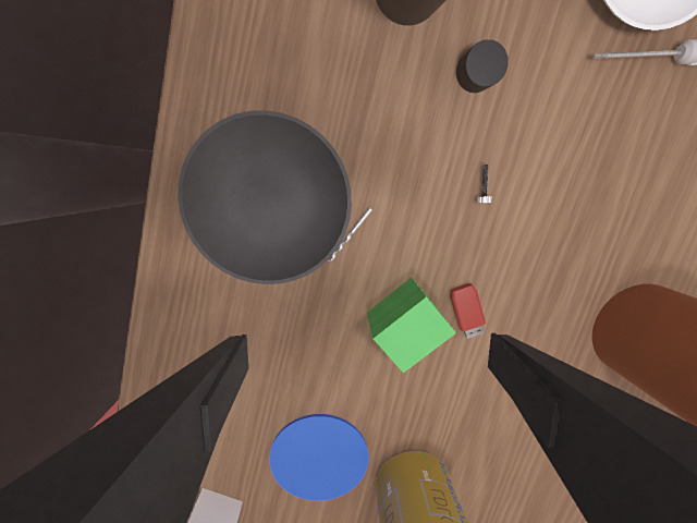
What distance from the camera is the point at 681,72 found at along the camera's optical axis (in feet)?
0.971

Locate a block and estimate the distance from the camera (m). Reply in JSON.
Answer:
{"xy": [407, 325], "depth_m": 0.277}

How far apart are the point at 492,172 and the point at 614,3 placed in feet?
0.471

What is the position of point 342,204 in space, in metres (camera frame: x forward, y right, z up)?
(0.284, -0.005, 0.043)

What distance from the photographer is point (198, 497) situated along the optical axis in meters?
0.355

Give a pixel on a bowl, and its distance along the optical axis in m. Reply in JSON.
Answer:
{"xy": [265, 197], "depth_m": 0.300}

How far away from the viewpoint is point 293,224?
0.306m

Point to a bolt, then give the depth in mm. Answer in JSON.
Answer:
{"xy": [485, 184], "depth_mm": 302}

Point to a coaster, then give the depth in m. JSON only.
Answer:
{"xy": [318, 457], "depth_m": 0.358}

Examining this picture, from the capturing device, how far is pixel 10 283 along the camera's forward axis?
0.634m

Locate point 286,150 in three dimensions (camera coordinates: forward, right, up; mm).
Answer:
(290, -48, 86)

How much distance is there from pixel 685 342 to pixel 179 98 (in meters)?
0.407

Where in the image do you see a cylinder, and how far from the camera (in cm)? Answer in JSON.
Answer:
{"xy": [481, 65], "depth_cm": 26.8}

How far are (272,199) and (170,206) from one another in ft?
0.273

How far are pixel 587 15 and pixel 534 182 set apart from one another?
0.415 ft

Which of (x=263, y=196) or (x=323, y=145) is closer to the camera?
(x=323, y=145)

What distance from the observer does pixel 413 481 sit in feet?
1.072

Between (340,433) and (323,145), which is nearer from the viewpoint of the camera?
(323,145)

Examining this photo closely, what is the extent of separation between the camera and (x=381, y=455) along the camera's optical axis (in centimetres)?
36.6

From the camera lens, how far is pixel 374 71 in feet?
0.939

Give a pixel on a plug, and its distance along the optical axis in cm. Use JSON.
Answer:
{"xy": [467, 309], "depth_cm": 32.3}

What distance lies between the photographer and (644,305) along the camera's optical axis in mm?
307

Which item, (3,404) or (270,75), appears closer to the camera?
(270,75)
